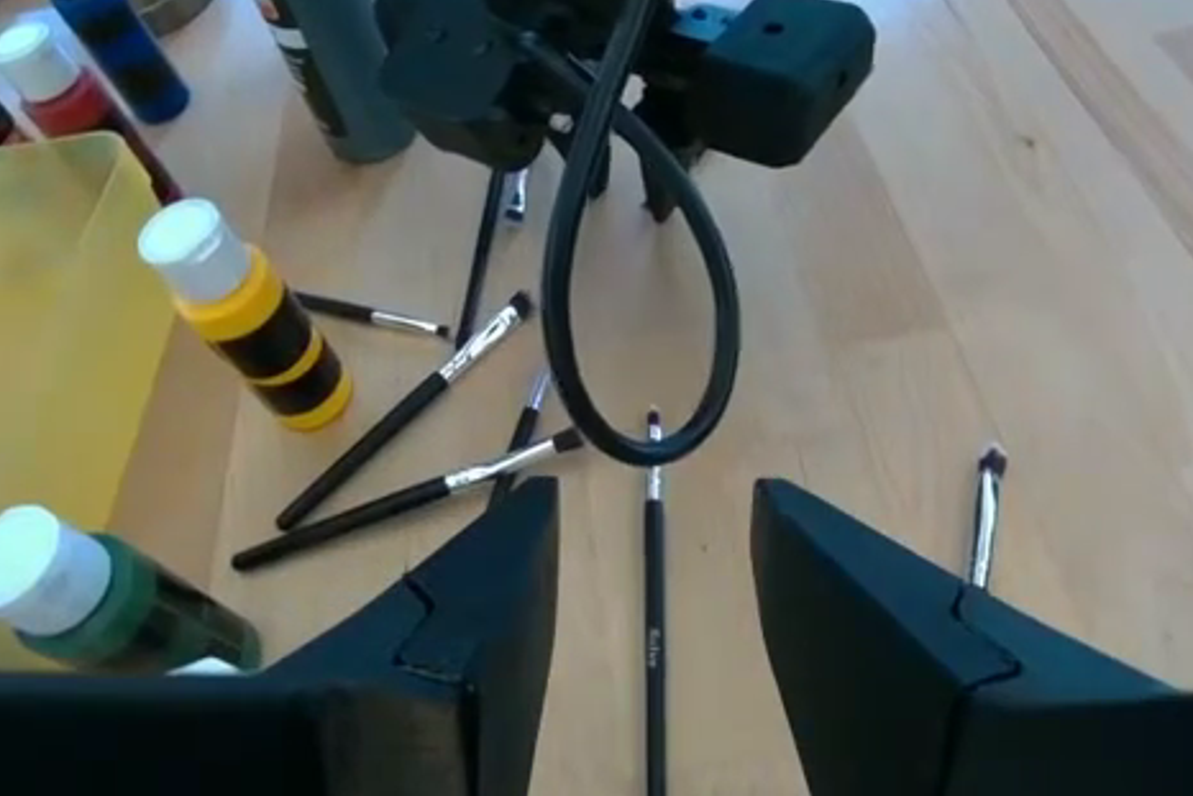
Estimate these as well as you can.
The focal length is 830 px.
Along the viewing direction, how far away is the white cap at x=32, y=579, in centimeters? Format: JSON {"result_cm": 19.5}
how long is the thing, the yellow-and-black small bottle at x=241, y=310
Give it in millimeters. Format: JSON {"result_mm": 100}
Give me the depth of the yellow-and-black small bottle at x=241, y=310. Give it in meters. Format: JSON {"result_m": 0.272}
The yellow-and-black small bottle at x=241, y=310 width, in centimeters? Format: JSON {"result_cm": 3.1}
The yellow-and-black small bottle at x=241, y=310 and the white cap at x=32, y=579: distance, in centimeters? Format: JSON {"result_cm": 10.5}
